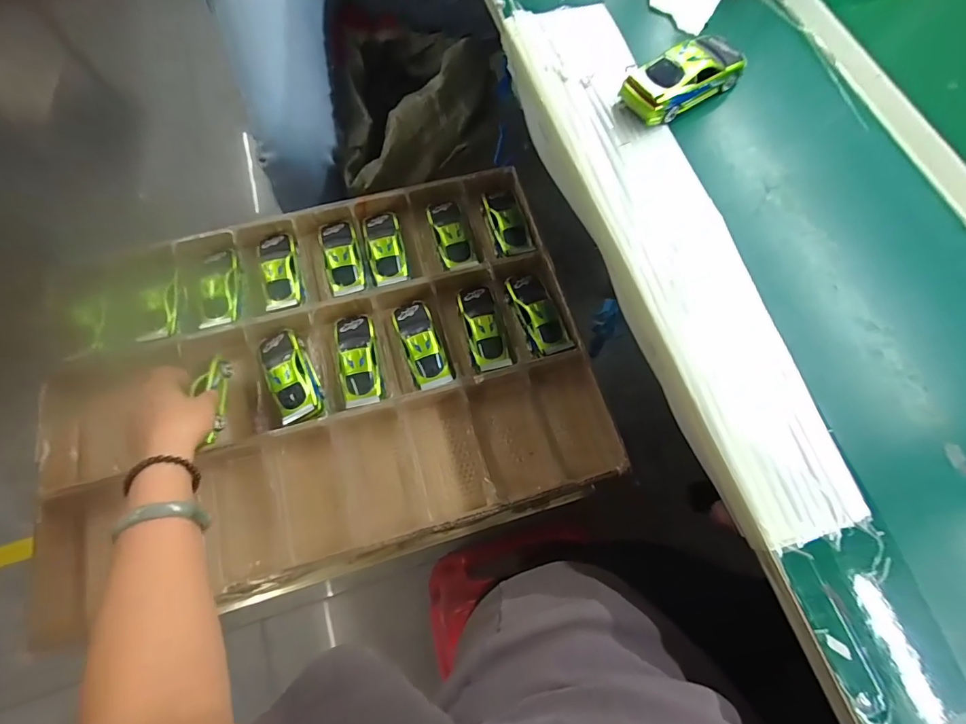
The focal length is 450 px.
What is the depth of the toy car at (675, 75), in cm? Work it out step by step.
Edges: (626, 107), (735, 49)
True size ≈ 11.8 cm
Apparent size = sqrt((735 - 626)^2 + (107 - 49)^2) = 123 px
Depth = focal length * true size / apparent size = 450 * 11.8 / 123 = 43.2 cm
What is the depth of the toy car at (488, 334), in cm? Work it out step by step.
Edges: (471, 289), (494, 370)
True size ≈ 11.2 cm
Apparent size = sqrt((494 - 471)^2 + (370 - 289)^2) = 84 px
Depth = focal length * true size / apparent size = 450 * 11.2 / 84 = 60.0 cm
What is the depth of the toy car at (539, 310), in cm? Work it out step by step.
Edges: (519, 277), (555, 353)
True size ≈ 11.3 cm
Apparent size = sqrt((555 - 519)^2 + (353 - 277)^2) = 84 px
Depth = focal length * true size / apparent size = 450 * 11.3 / 84 = 60.5 cm
